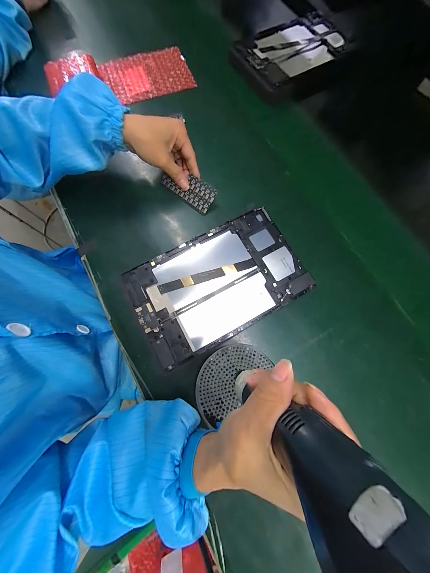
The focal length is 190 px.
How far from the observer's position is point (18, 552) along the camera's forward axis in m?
0.163

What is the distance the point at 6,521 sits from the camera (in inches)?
6.19

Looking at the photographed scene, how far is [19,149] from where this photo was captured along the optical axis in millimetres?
251

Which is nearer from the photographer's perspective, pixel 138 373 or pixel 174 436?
pixel 174 436

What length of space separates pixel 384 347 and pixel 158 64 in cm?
66.6

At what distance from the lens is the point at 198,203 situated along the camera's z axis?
1.057ft

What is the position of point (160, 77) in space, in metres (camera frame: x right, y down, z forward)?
(-0.109, -0.421, 0.388)

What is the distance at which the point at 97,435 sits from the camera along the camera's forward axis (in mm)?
240

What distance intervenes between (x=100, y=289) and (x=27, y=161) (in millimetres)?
195

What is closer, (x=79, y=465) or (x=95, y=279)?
(x=79, y=465)

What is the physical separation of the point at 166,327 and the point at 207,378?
9.0 centimetres

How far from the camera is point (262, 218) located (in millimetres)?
299

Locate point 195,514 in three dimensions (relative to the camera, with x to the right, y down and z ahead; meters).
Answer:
(-0.017, 0.200, 0.169)

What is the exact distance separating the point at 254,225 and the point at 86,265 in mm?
271

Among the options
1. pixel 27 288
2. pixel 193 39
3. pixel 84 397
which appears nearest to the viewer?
pixel 27 288

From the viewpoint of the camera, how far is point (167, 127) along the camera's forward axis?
265 millimetres

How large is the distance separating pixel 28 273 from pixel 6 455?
7.40 inches

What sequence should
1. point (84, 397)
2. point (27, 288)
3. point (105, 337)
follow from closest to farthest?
point (27, 288)
point (84, 397)
point (105, 337)

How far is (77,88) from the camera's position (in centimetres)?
22.1

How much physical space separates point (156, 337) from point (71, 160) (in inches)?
10.29

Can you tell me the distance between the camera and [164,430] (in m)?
0.192

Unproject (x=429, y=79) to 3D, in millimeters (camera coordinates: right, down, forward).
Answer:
(462, -447, 415)

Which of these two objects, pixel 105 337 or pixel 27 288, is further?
pixel 105 337
